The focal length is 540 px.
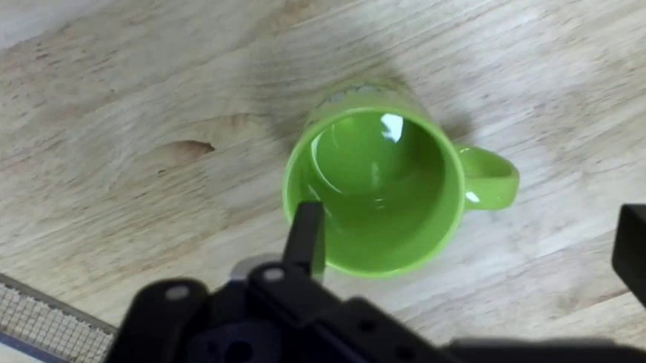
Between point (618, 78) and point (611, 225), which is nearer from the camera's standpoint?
point (618, 78)

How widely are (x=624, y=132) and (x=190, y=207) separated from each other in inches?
11.25

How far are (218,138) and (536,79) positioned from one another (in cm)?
20.2

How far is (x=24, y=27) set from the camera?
1.082 ft

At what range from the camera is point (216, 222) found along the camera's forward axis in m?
0.366

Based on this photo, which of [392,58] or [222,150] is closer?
[392,58]

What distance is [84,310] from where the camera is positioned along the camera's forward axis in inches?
15.42

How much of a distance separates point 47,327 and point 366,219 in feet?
0.778

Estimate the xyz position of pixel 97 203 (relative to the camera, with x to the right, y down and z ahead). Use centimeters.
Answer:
(-14.4, 1.4, 36.5)

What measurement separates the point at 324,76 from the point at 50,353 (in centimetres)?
27.3

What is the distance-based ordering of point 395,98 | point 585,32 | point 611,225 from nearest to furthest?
point 395,98, point 585,32, point 611,225

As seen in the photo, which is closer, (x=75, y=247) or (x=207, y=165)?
(x=207, y=165)

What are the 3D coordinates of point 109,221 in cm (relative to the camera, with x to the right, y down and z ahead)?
(-13.8, 2.5, 36.9)

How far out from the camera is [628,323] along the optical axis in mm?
382

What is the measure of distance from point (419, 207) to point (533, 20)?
13.2cm

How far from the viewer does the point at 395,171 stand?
34.5 centimetres

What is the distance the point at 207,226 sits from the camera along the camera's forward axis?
367 millimetres

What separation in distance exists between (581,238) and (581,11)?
152 mm

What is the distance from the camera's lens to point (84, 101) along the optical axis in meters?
0.343

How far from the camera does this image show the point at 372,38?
0.321 metres

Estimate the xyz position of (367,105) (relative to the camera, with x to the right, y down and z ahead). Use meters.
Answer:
(0.021, -0.035, 0.245)

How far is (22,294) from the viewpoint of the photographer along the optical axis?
38.8 centimetres

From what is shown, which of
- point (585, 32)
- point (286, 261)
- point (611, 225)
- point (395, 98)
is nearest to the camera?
point (286, 261)
